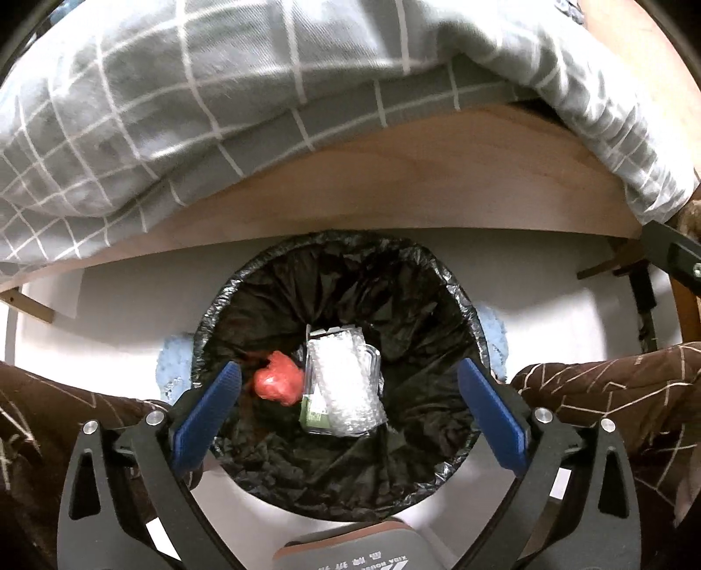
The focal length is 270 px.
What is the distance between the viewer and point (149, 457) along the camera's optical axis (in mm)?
45

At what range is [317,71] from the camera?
88 millimetres

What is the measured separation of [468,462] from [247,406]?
0.461m

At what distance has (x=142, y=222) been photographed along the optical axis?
0.551ft

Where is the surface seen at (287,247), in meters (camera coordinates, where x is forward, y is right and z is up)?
(0.253, -0.058, 0.039)

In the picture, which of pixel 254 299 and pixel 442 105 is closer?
pixel 442 105

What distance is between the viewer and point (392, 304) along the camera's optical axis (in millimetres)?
318

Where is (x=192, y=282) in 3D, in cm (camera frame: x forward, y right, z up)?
(49.2, -32.2, 1.3)

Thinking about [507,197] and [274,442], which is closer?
[507,197]

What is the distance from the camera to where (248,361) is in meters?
0.288

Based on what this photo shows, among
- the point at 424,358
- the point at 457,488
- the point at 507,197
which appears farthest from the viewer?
the point at 457,488

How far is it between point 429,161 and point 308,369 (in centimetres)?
30.8

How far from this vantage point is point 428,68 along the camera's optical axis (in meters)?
0.092

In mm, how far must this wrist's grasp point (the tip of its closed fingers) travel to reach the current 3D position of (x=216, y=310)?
153

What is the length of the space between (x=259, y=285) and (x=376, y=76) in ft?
0.704

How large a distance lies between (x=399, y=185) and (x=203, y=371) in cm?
23.4

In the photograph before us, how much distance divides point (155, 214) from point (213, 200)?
0.050 meters

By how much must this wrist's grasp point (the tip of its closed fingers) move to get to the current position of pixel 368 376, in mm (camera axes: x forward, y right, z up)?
(242, 30, -91)

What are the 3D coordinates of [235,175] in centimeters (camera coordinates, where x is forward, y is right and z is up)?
(15.7, -7.5, 7.5)

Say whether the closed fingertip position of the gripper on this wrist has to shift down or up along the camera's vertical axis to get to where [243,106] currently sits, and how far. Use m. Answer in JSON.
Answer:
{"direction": "up", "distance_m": 0.122}

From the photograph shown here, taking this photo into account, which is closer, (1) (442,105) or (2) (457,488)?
(1) (442,105)

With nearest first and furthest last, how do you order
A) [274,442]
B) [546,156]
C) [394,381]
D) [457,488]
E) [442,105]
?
[442,105], [546,156], [274,442], [394,381], [457,488]

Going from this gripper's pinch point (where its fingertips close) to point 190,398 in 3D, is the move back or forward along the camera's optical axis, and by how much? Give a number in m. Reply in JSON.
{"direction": "back", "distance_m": 0.056}

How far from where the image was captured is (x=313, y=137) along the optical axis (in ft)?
0.489

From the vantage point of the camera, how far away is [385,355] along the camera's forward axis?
0.382 metres

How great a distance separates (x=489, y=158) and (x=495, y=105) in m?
0.056

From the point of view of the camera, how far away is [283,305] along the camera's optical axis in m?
0.318
